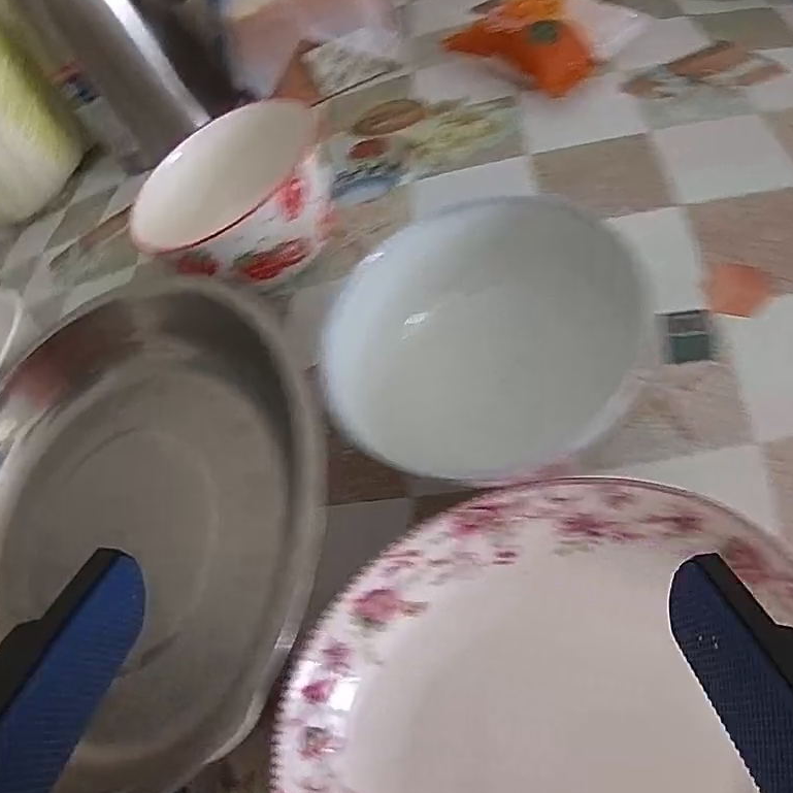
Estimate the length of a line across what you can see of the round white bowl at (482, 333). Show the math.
Actual span ≈ 11.3 cm
Edges: (320, 378), (652, 303)
Span in the image = √((652 − 320)² + (378 − 303)²) = 340 px
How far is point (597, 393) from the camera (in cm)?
19.5
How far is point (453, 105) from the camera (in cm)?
37.3
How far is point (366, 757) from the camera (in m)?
0.183
